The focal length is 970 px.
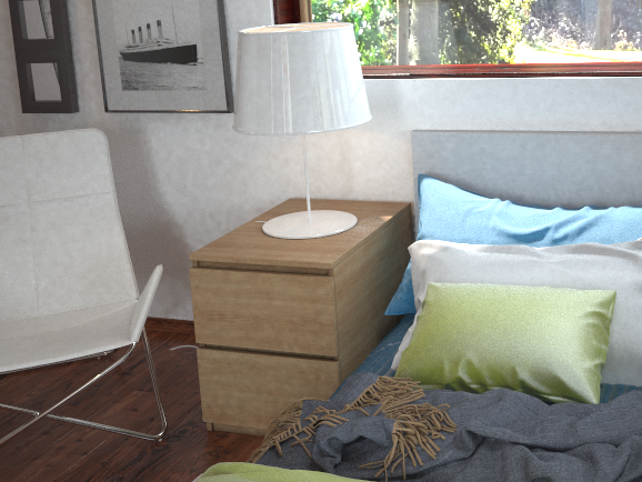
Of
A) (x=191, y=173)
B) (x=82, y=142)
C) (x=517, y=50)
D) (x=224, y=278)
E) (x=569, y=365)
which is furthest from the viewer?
(x=191, y=173)

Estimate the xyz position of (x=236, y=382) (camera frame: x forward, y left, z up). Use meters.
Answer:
(2.78, 0.23, -0.38)

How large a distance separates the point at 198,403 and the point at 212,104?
3.13ft

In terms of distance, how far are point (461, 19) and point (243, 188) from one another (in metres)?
0.94

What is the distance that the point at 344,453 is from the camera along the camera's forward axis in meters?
1.99

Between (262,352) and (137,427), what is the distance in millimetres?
474

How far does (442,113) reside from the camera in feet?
9.73

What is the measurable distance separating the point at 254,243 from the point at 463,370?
816mm

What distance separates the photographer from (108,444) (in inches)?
113

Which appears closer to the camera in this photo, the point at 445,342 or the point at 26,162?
the point at 445,342

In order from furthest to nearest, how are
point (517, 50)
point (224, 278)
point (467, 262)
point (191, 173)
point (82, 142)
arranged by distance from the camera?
point (191, 173) → point (82, 142) → point (517, 50) → point (224, 278) → point (467, 262)

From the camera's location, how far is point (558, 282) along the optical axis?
234cm

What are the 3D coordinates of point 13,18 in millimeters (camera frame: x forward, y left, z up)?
(3497, 1094, 796)

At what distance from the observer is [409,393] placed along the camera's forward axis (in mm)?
2134

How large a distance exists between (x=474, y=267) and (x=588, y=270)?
288mm

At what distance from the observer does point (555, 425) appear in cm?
177

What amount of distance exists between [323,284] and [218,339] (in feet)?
1.23

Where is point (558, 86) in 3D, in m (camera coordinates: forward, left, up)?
(2.79, -0.70, 0.45)

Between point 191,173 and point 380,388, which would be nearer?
point 380,388

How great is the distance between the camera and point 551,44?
2894mm

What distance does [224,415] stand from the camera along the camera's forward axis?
283 centimetres

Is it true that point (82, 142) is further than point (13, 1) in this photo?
No

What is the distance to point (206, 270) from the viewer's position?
2.72 m
